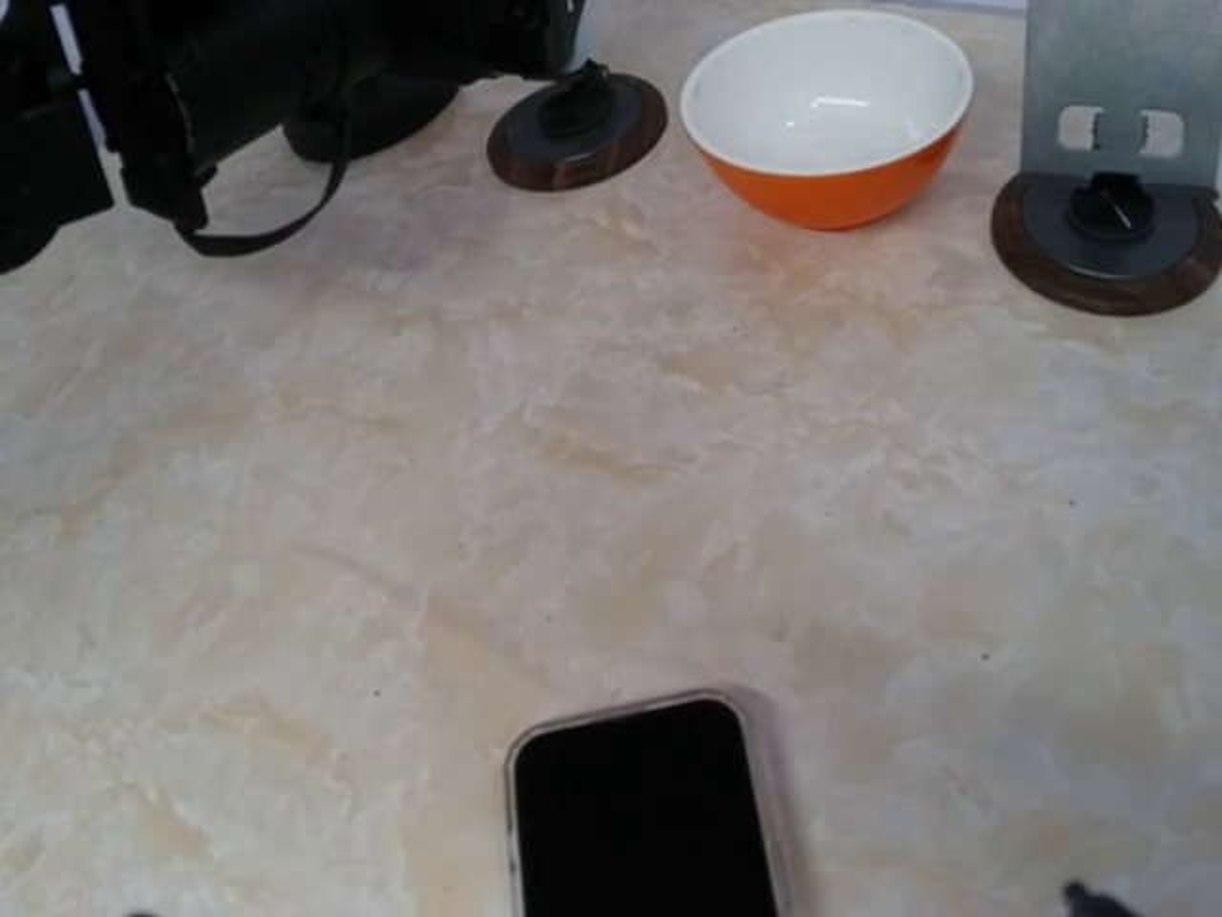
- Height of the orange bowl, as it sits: 2.2 inches.
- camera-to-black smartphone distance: 10.5 inches.
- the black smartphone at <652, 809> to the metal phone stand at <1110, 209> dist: 11.1 inches.
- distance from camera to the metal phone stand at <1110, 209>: 13.7 inches.
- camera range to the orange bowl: 16.0 inches.
